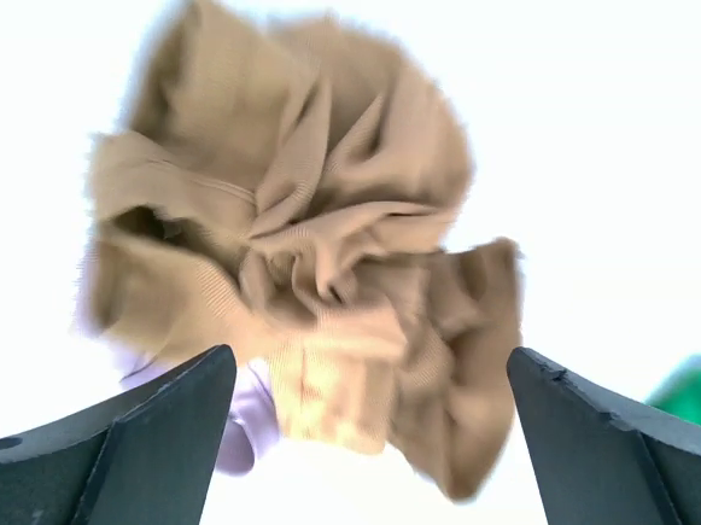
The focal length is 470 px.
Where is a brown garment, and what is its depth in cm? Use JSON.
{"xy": [279, 190], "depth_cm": 23.3}
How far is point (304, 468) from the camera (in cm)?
38.5
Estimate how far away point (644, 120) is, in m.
0.348
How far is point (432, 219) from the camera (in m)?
0.262
